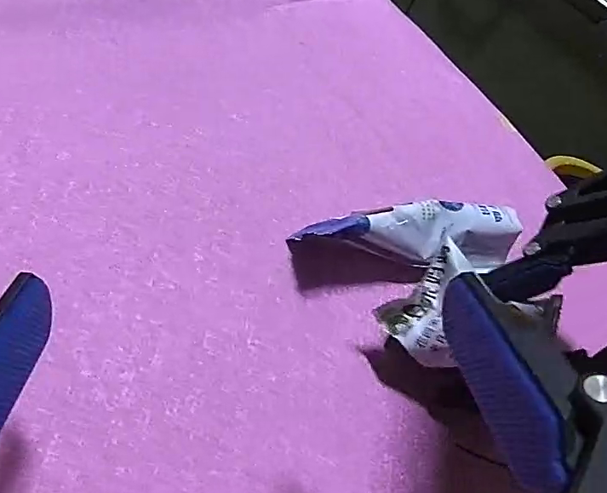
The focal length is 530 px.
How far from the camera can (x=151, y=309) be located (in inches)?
7.36

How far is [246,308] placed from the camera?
203 mm

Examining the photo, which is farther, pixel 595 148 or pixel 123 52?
pixel 595 148

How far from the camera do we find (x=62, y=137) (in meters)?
0.214

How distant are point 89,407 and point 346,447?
9.0 cm

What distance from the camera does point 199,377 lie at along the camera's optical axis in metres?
0.179

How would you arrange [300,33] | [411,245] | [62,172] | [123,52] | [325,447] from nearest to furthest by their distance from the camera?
[325,447], [62,172], [411,245], [123,52], [300,33]

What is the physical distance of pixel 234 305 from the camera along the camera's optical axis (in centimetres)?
20.2

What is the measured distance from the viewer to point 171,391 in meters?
0.172

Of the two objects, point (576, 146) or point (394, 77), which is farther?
point (576, 146)

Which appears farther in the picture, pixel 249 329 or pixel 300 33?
pixel 300 33

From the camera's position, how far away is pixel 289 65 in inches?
12.26

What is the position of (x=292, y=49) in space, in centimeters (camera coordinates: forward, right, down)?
(32.2, -0.6, -12.6)

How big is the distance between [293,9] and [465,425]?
0.294 metres

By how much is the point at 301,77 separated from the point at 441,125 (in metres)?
0.104

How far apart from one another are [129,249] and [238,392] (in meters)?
0.069

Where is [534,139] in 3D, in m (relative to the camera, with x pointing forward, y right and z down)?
(0.818, 0.395, -0.164)

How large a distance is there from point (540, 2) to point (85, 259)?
78.7 centimetres

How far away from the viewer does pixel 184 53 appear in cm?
27.9

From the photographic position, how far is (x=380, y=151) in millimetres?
297

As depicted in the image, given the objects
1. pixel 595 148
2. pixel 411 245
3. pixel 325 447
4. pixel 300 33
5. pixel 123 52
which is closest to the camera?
pixel 325 447

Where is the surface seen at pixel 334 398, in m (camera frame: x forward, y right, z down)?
(0.195, 0.012, 0.058)

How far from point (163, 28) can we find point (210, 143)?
0.306 feet
